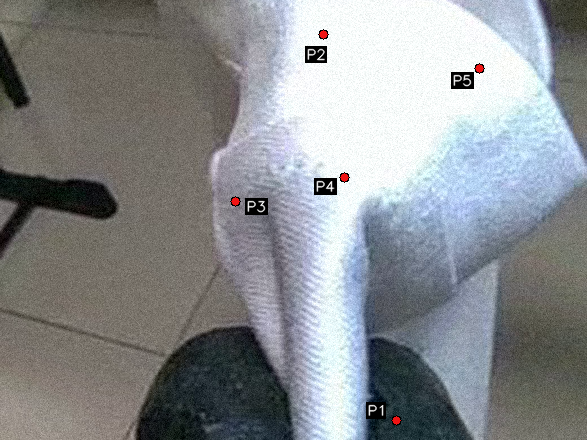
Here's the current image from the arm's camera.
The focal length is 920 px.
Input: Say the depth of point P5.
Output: 87 millimetres
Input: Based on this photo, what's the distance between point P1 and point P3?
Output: 25 millimetres
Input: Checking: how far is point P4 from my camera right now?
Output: 76 millimetres
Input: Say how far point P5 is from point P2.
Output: 15 millimetres
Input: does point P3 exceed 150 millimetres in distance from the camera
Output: no
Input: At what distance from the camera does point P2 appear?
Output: 85 millimetres
